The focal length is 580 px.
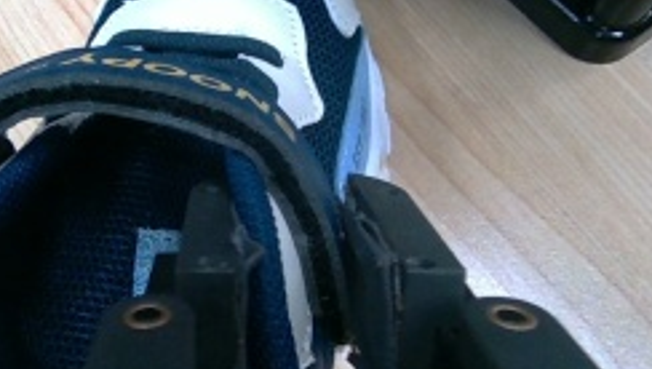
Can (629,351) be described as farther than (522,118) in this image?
No

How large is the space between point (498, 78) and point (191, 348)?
159 mm

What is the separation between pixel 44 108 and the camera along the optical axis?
79 millimetres

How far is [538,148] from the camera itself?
0.188 meters

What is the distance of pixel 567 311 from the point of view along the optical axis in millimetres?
171

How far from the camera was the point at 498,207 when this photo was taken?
0.595ft

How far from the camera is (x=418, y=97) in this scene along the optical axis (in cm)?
19.4

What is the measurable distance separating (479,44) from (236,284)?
0.153 metres

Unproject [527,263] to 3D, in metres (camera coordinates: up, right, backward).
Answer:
(-0.023, 0.057, -0.176)

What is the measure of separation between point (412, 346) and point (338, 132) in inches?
2.24

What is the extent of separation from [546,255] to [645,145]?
4.7 centimetres

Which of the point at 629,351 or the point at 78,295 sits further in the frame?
the point at 629,351

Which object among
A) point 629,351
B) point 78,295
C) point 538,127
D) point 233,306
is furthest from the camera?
point 538,127

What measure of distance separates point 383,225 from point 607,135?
12.9 cm

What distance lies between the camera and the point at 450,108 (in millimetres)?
193

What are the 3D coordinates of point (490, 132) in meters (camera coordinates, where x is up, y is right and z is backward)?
(0.016, 0.050, -0.190)

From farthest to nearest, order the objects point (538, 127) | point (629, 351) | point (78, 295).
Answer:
point (538, 127) > point (629, 351) > point (78, 295)

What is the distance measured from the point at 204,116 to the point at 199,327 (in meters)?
0.030

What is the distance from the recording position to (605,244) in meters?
0.178

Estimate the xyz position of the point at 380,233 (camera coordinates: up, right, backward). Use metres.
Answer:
(-0.007, 0.008, -0.087)

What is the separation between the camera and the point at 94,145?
10.6 cm

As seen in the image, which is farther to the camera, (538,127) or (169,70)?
(538,127)

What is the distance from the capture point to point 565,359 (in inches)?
2.64
